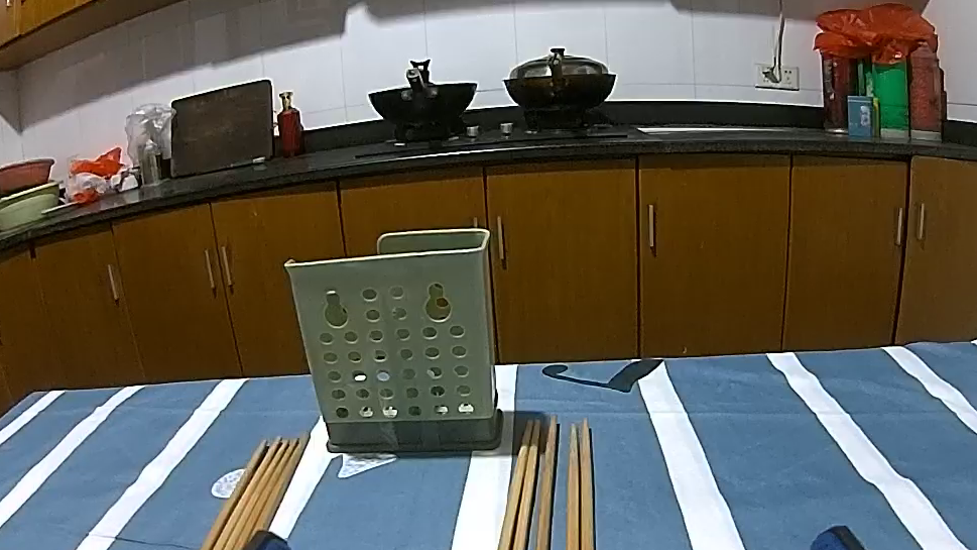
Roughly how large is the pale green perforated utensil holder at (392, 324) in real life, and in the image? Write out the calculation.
True size ~ 15.7 cm
Opposite edges: (386, 234), (400, 452)
Size in the image = sqrt((400 - 386)**2 + (452 - 234)**2) = 218 px
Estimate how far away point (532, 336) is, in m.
1.646
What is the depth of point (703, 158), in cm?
147.0
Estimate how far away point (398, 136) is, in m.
1.691
